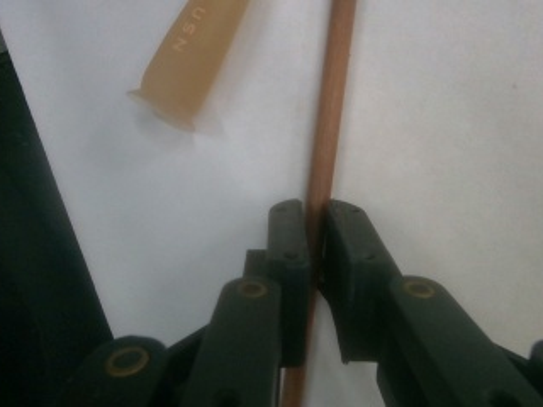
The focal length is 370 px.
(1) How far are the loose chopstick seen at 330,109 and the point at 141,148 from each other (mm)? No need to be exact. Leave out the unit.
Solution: 60
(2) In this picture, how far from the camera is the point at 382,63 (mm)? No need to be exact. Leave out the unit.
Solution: 115
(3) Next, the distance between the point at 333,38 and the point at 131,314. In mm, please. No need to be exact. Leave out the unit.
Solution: 106
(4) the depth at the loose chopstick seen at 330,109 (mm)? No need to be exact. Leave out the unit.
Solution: 113
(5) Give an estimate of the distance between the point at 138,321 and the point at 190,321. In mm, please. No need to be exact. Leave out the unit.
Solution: 16
